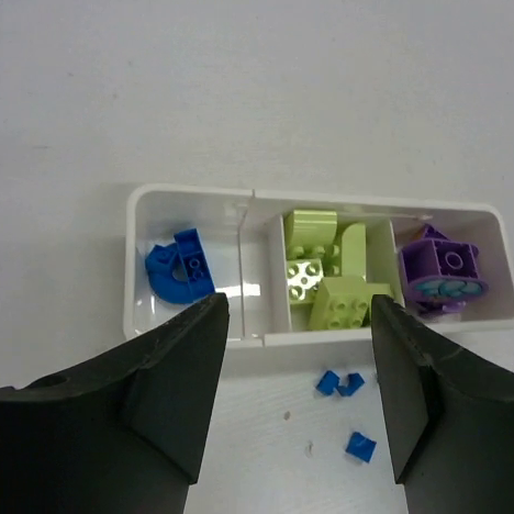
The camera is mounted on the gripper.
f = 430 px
Query: To slide the tiny blue cube @ (359, 447) to the horizontal centre of the photo, which way should it move, left or right?
Result: left
Query: Suppose a toy car drives from the tiny blue cube @ (359, 447) straight to the photo's right side. Does it have to cross the middle of the photo?
Result: no
